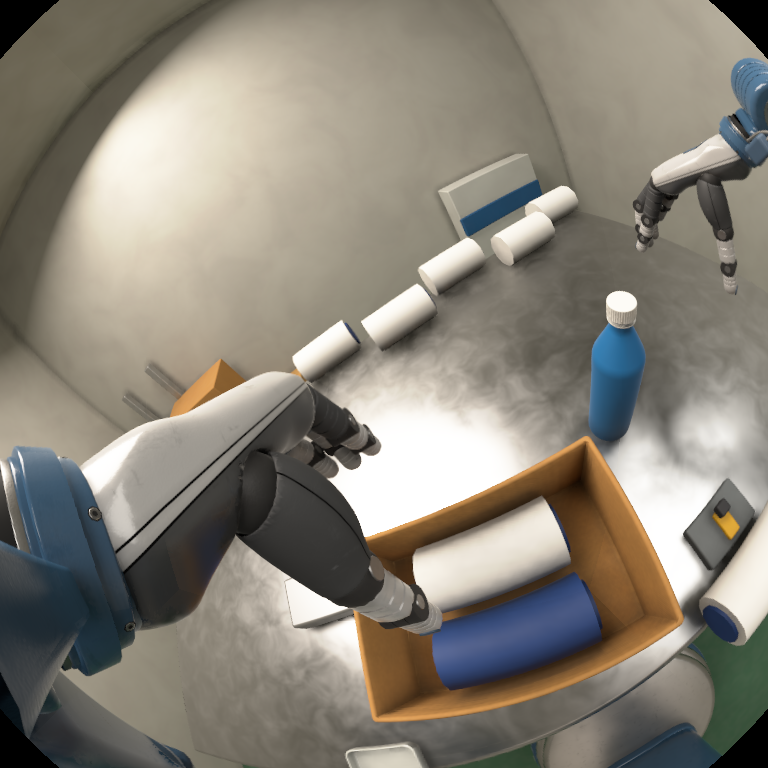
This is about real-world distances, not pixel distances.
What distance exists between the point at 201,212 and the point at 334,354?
119.9 cm

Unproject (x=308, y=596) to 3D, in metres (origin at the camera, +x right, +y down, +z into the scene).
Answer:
(-0.117, 0.328, 0.379)

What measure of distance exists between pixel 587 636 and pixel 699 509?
0.23 m

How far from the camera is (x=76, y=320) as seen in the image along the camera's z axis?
113.4 cm

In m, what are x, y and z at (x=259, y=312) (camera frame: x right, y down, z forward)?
(-0.705, -0.405, 1.587)

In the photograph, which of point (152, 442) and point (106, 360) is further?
point (106, 360)

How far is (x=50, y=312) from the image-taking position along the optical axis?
1.01 m

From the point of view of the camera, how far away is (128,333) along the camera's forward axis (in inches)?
52.69

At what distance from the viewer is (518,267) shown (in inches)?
26.59

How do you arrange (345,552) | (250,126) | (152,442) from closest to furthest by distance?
(152,442) → (345,552) → (250,126)

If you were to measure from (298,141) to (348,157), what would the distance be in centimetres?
27.3

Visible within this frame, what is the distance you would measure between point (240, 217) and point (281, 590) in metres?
1.56

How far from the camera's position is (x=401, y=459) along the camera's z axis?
0.51m

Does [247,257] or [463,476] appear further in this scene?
[247,257]

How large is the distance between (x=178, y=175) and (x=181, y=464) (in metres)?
1.70

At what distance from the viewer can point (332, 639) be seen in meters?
0.34

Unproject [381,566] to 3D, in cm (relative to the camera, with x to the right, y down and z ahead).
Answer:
(-0.1, 8.5, 12.4)

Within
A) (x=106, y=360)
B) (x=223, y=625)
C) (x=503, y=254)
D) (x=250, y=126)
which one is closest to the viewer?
(x=223, y=625)

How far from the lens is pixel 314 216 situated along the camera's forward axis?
1.38 meters

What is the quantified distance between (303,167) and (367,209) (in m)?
0.42

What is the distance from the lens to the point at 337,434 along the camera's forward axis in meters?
0.21

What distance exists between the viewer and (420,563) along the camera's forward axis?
292 millimetres

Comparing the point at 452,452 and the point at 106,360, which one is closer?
the point at 452,452
